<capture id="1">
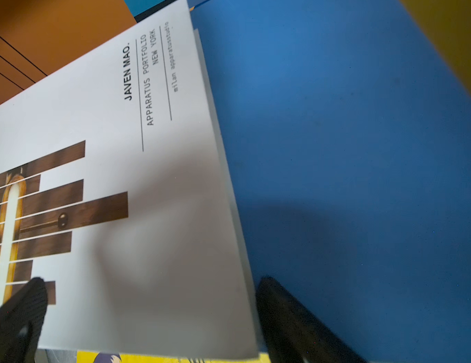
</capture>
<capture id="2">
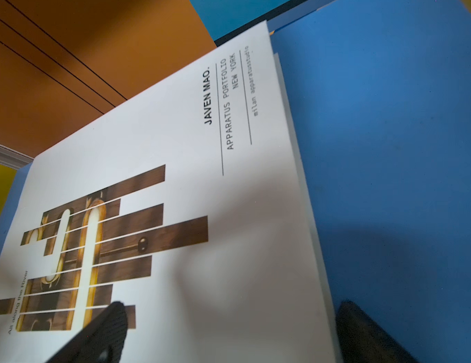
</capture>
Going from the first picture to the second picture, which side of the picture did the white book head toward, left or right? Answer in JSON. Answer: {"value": "right"}
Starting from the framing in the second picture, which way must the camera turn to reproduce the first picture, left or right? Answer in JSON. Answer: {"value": "right"}
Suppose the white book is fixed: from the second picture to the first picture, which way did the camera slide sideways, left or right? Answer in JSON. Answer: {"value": "right"}
